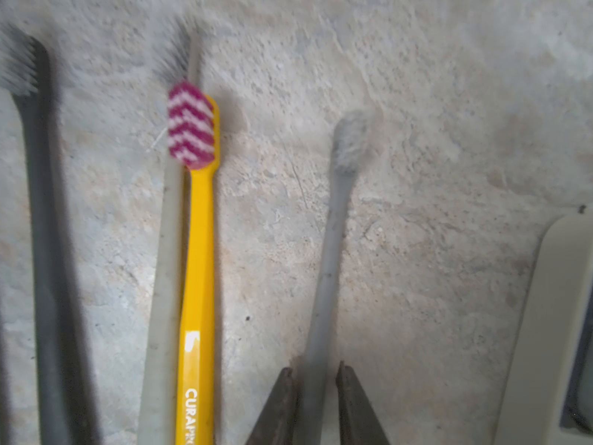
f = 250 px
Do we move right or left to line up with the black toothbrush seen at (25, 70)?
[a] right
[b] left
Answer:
b
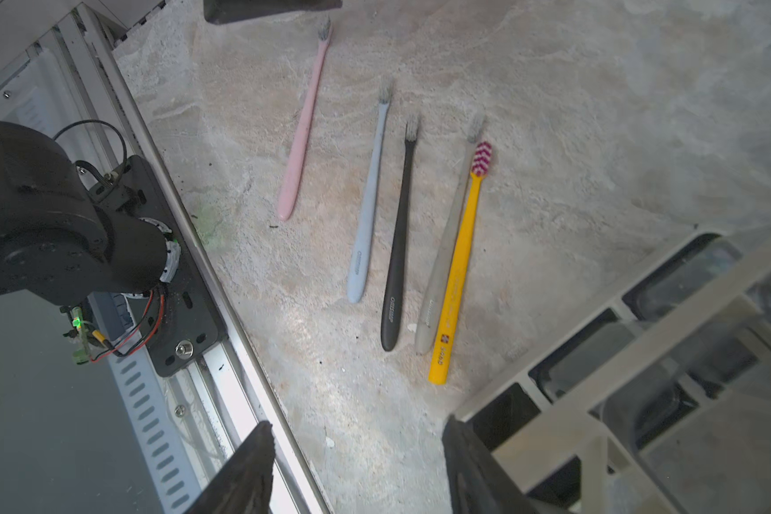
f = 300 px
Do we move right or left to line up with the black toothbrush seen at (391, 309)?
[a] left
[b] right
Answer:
b
